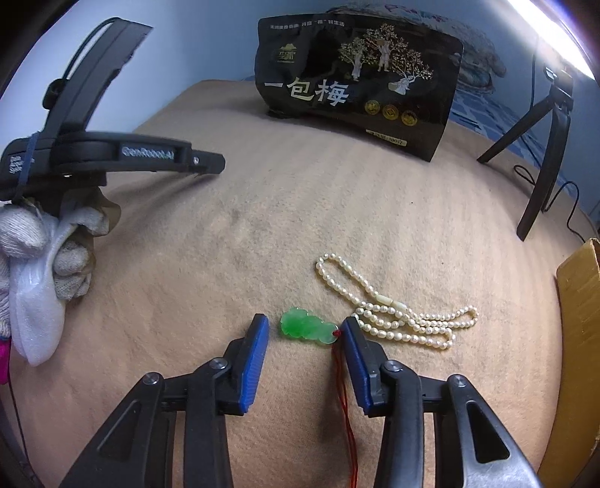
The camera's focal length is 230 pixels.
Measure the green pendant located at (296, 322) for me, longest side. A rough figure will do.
About 0.03 m
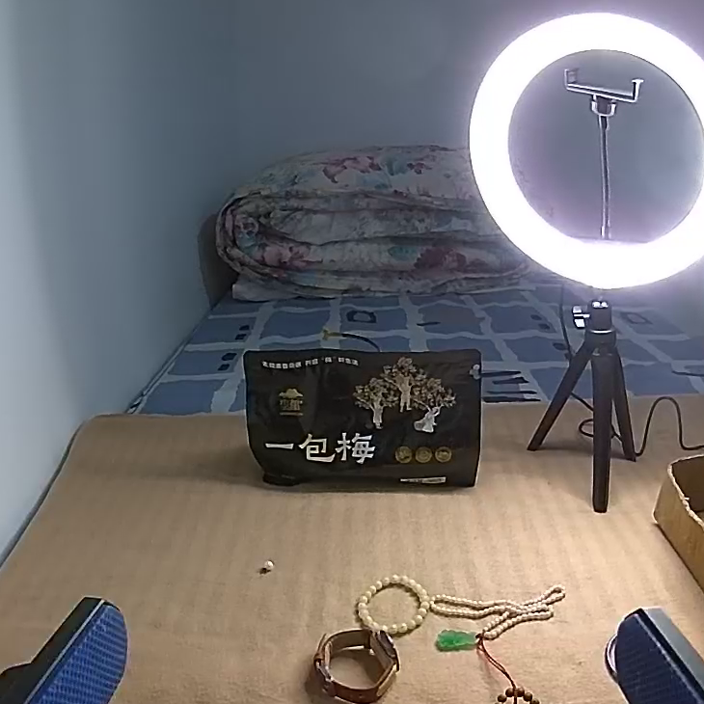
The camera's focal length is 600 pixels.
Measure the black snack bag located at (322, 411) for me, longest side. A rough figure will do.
About 0.24 m
